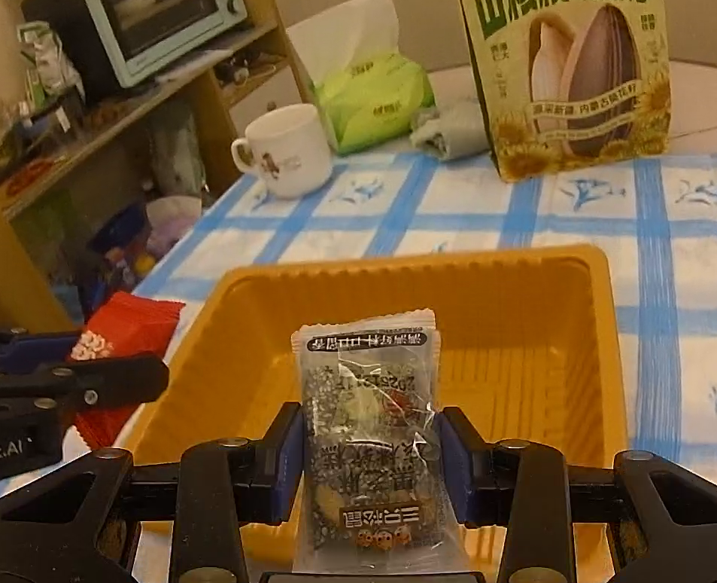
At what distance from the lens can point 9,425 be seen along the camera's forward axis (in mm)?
126

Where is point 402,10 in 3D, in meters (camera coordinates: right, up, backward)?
(0.099, 0.652, -1.194)

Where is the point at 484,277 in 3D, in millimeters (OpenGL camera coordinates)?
(81, 9, -355)

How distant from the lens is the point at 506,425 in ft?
1.077

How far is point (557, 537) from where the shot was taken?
0.215 ft

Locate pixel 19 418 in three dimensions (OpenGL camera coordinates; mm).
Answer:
(-91, -34, -128)

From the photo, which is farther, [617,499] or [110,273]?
[110,273]

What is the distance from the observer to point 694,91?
23.49 inches

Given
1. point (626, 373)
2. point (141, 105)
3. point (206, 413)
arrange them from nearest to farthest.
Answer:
point (626, 373) → point (206, 413) → point (141, 105)

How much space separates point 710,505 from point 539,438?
25.5 cm

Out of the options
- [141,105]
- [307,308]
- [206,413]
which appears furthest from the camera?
[141,105]

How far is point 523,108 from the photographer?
481 mm

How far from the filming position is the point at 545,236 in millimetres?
459

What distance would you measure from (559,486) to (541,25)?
0.458 meters

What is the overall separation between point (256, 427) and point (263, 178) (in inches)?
13.06

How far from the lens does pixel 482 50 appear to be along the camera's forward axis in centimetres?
44.4

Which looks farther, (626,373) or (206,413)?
(206,413)

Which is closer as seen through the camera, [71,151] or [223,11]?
[71,151]

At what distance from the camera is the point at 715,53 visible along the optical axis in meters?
0.928

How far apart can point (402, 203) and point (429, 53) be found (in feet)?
2.767

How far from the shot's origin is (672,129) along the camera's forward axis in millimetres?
541

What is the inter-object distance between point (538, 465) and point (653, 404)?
27.0 centimetres

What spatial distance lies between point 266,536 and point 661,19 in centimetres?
51.4
